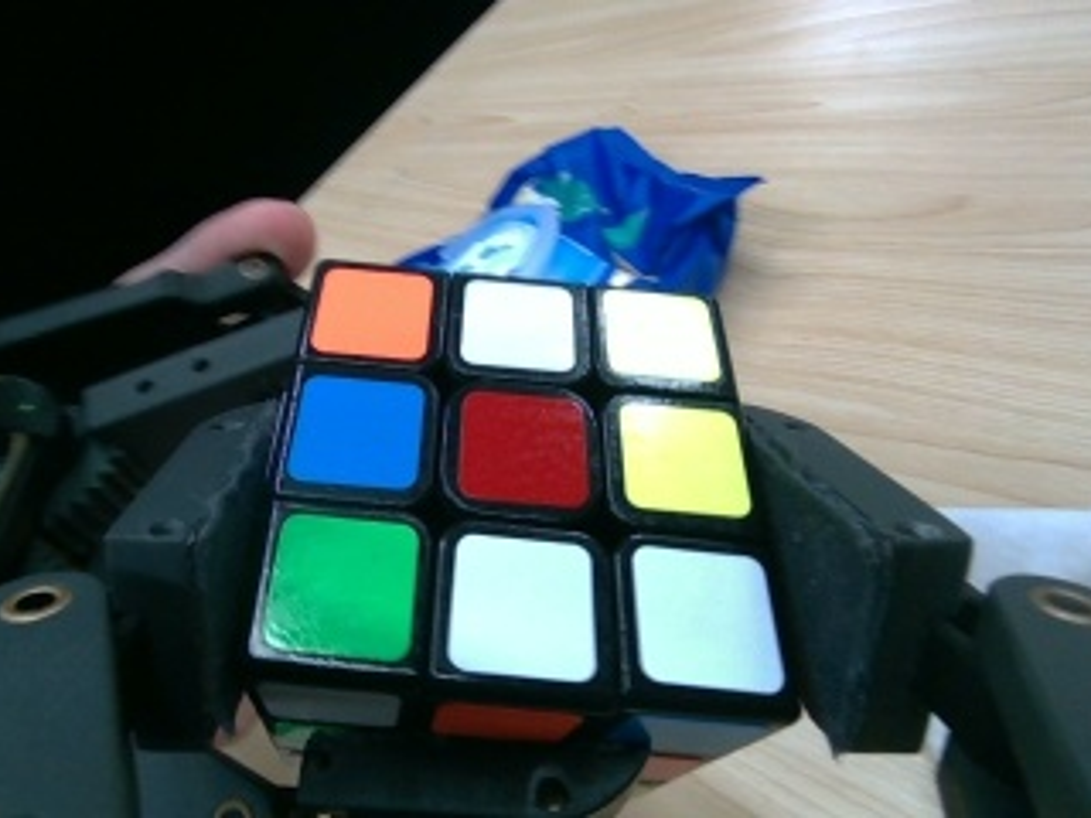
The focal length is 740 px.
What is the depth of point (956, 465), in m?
0.199
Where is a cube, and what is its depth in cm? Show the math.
Pixel: (519, 451)
Edge pixels: (275, 507), (763, 511)
Apparent span = √((763 − 275)² + (511 − 507)²) = 488 px
Real span ≈ 5.3 cm
Depth = focal length × real span ÷ apparent span = 740 × 5.3 ÷ 488 = 8.0 cm
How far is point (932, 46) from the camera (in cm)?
31.1
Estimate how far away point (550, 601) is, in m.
0.074
